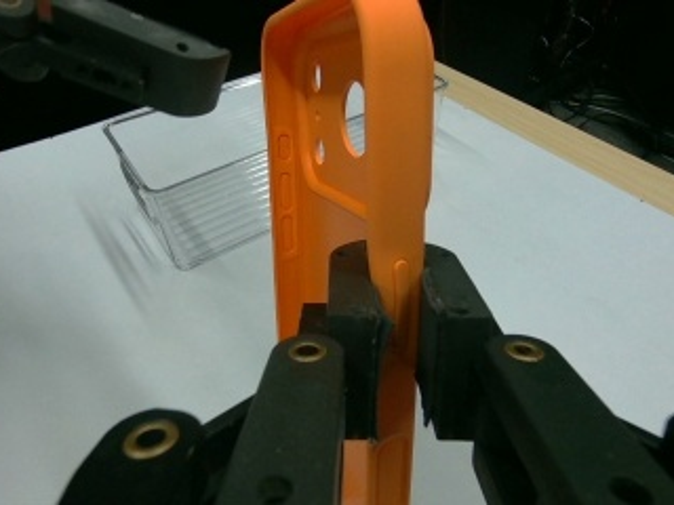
Depth of point (177, 102) from the viewer?
[a] 12 cm [b] 60 cm [c] 21 cm [d] 35 cm
a
How much distance lies between point (563, 45) and point (232, 228), point to point?
[a] 176 cm [b] 91 cm
a
What depth does the camera see point (232, 228) at?
[a] 36 cm [b] 8 cm [c] 74 cm [d] 17 cm
a
Find the distance between point (563, 45) and the camera.
[a] 256 cm [b] 166 cm [c] 612 cm [d] 396 cm
b
Depth reading at point (466, 177)?
[a] 19 cm [b] 59 cm [c] 28 cm [d] 41 cm
d
